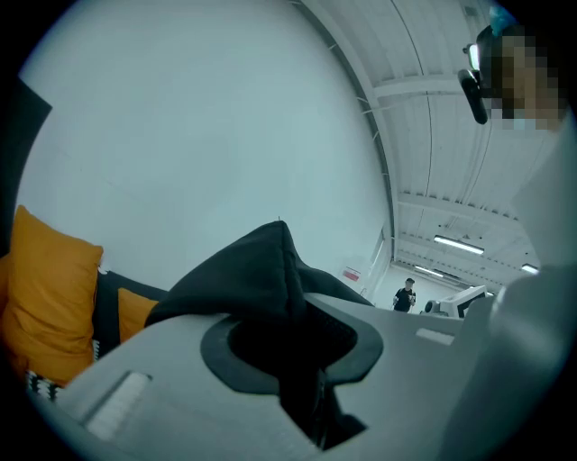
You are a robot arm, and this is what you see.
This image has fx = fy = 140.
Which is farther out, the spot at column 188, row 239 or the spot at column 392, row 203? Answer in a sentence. Comparing the spot at column 392, row 203 and the spot at column 188, row 239, the more distant object is the spot at column 392, row 203.
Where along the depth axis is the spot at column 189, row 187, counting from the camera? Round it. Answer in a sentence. The depth at the spot at column 189, row 187 is 44 centimetres.
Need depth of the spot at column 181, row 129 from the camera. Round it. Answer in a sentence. The spot at column 181, row 129 is at a depth of 36 centimetres.
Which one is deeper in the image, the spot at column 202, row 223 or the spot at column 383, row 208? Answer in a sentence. Comparing the spot at column 202, row 223 and the spot at column 383, row 208, the more distant object is the spot at column 383, row 208.
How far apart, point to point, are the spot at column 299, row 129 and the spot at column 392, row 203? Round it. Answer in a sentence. The actual distance between the spot at column 299, row 129 and the spot at column 392, row 203 is close to 246 centimetres.
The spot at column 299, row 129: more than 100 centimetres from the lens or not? No
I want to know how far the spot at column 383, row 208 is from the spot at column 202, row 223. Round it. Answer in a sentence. Measured in 3D, the distance from the spot at column 383, row 208 to the spot at column 202, row 223 is 270 centimetres.
